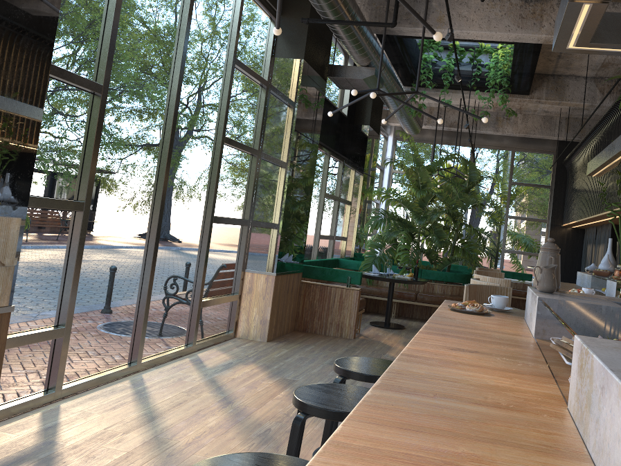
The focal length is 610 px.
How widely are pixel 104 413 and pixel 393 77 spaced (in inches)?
248

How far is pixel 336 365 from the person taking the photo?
3073 millimetres

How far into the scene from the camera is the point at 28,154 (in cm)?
331

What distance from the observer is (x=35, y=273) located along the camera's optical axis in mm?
4147

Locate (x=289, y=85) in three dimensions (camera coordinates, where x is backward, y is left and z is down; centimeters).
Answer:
(-715, 25, -172)

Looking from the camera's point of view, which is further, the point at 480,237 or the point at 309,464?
the point at 480,237

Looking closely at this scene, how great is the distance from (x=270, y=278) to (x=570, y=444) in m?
6.21

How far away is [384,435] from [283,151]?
6.32 m

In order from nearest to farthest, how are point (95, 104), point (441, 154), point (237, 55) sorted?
point (95, 104) → point (237, 55) → point (441, 154)

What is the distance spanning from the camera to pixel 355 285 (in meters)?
10.3

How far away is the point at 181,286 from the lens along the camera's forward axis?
5.99 metres

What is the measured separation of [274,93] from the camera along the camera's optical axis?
7.20 meters

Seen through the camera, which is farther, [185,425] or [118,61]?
[118,61]

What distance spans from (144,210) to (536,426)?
14.8ft

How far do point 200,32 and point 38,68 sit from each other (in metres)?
2.60

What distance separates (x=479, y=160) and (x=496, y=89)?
5.16 metres

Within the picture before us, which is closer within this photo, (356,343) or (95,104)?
(95,104)

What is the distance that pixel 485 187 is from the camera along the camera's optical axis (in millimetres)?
13435

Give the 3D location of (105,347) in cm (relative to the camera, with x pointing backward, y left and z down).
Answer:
(-499, 154, 86)

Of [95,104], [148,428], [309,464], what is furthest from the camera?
[95,104]

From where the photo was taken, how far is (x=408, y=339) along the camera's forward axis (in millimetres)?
8275

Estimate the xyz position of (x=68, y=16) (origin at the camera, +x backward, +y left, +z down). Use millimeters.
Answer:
(-4058, 1541, -1392)

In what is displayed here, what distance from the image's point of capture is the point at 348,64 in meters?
10.4
